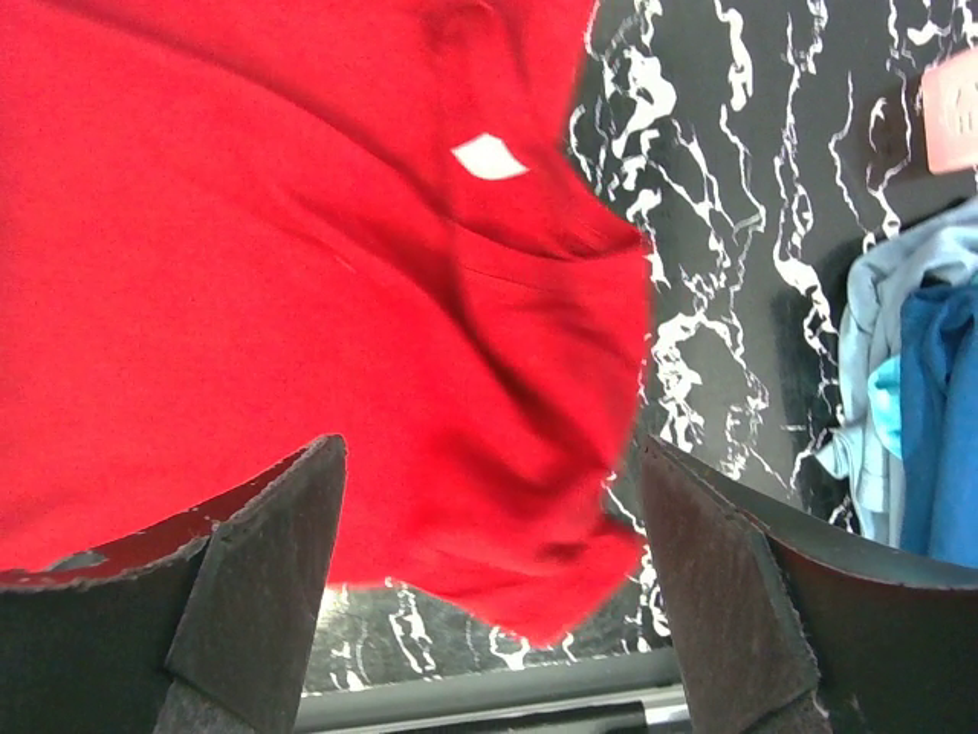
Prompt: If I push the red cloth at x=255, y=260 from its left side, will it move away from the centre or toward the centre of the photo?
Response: toward the centre

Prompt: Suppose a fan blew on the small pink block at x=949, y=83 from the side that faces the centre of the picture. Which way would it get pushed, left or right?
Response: right

